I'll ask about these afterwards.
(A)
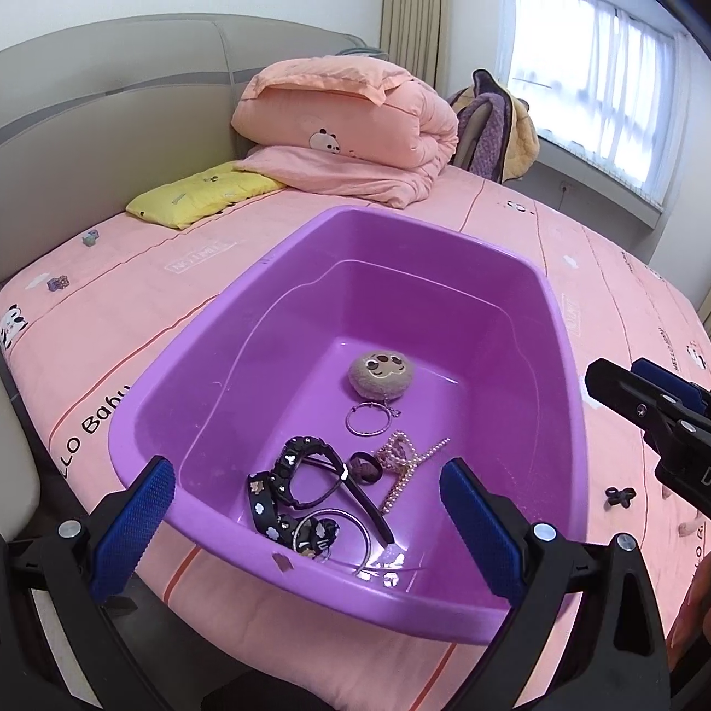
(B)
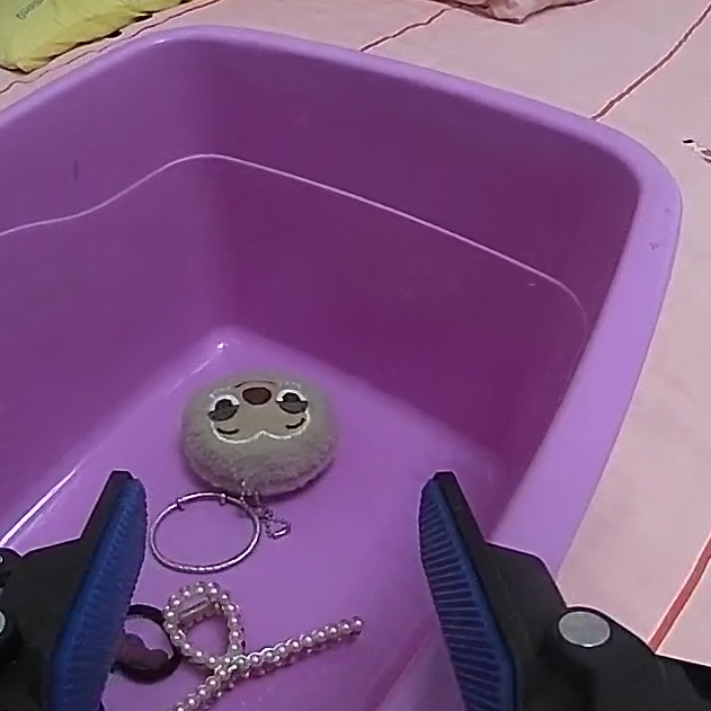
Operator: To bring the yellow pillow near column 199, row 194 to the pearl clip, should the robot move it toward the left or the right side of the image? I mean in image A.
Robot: Right.
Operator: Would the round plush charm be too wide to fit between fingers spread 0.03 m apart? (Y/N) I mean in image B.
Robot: Y.
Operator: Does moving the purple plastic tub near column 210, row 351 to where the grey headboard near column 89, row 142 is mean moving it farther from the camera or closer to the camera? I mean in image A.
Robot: Farther.
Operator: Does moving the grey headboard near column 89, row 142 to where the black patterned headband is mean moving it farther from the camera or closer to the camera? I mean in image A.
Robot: Closer.
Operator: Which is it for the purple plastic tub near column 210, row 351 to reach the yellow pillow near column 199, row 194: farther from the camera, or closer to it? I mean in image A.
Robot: Farther.
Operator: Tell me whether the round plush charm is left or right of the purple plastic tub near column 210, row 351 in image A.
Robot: Right.
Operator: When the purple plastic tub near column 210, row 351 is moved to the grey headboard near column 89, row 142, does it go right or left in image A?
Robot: Left.
